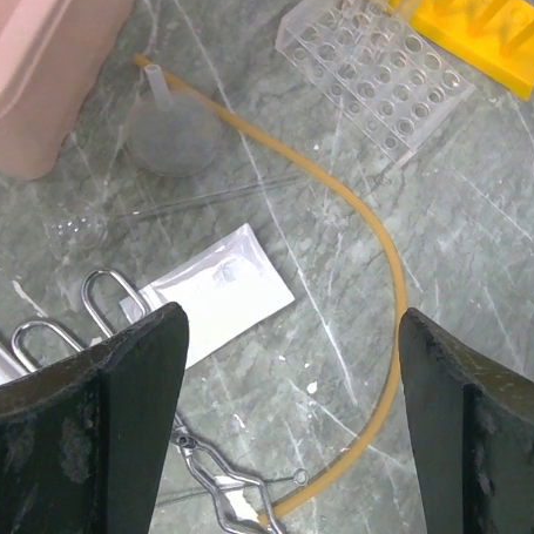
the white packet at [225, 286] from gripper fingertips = 186 mm
